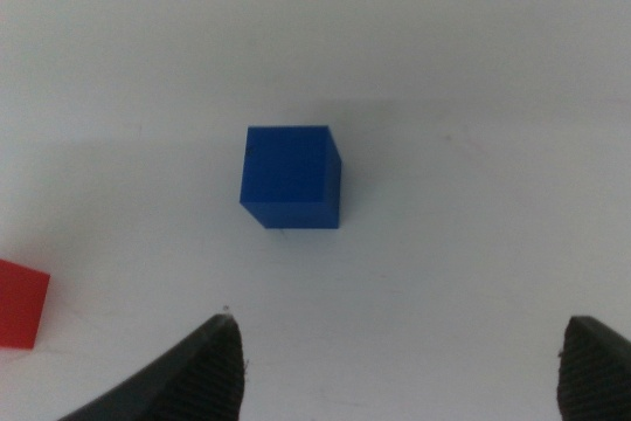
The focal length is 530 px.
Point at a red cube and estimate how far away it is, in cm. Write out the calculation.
Location: (21, 304)
Endpoints: (25, 267), (25, 349)
Size in pixels = 349 − 267 = 82 px
True size ≈ 5.1 cm
Distance from the camera = focal length × true size / size in pixels = 530 × 5.1 / 82 = 33.0 cm
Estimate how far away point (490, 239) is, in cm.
33.0
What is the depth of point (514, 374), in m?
0.30
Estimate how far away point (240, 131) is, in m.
0.38
